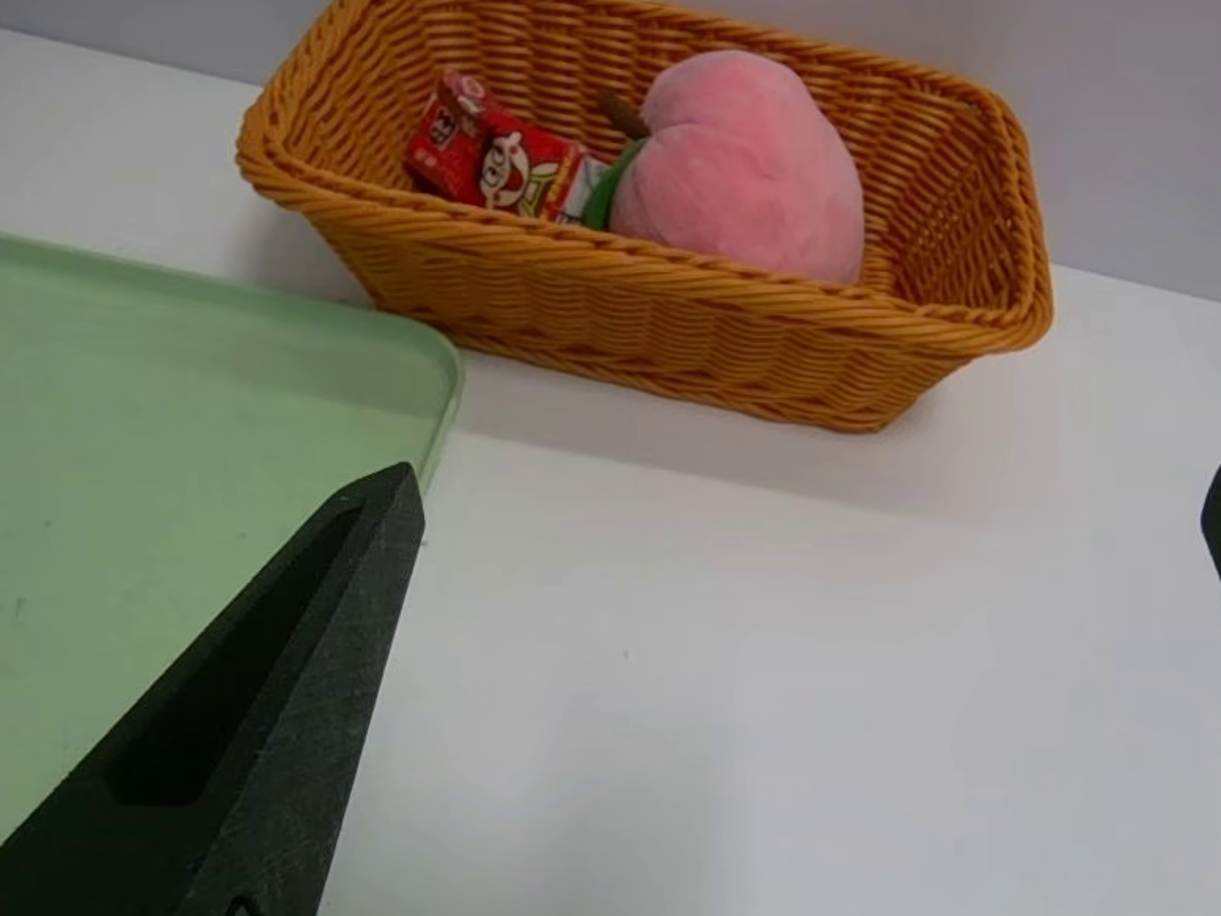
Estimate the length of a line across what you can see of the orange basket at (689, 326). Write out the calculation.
True span: about 29.0 cm
Edge pixels: (258, 100), (1049, 293)
Span in the image = sqrt((1049 - 258)^2 + (293 - 100)^2) = 814 px
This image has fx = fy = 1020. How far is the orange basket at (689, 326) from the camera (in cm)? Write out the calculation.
Distance = focal length * true span / span in the image = 1020 * 29.0 / 814 = 36.3 cm
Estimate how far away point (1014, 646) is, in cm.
37.8
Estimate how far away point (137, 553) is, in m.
0.331
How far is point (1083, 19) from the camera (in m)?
0.460
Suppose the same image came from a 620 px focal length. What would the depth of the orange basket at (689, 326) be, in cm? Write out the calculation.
Distance = focal length * true span / span in the image = 620 * 29.0 / 814 = 22.1 cm
